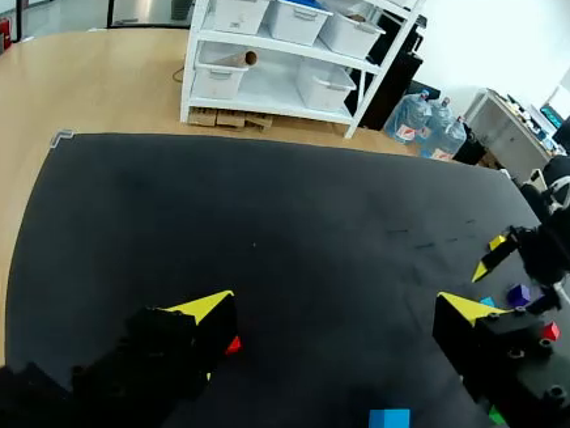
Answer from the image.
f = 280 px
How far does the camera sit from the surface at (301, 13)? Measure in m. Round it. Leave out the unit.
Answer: 1.09
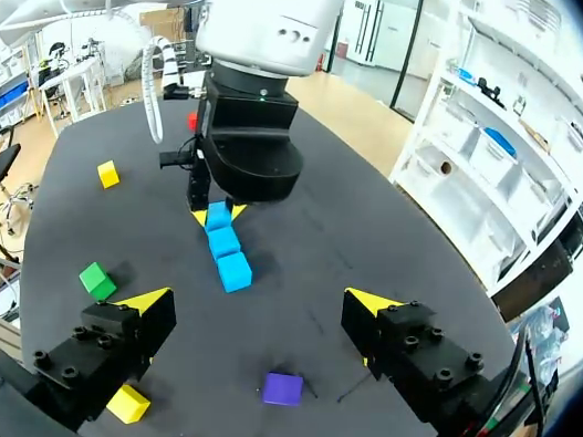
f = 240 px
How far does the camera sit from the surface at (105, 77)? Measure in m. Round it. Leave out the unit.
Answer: 2.32
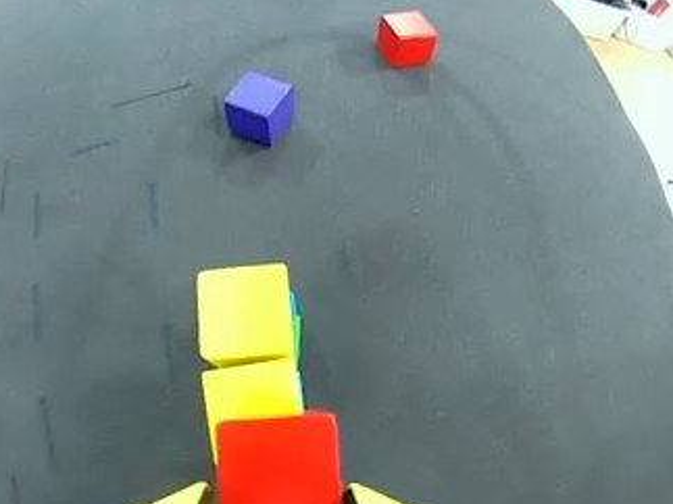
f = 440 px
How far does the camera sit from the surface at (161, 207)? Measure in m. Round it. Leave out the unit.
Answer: 0.25
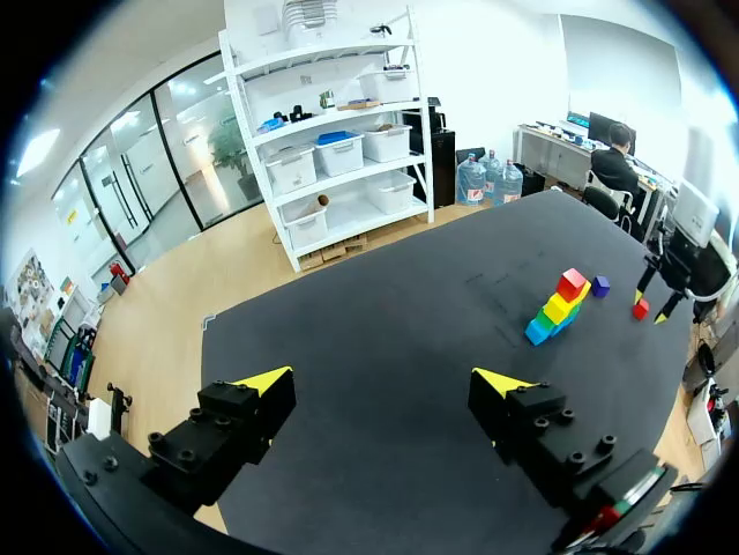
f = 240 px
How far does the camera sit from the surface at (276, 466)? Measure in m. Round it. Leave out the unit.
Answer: 0.23
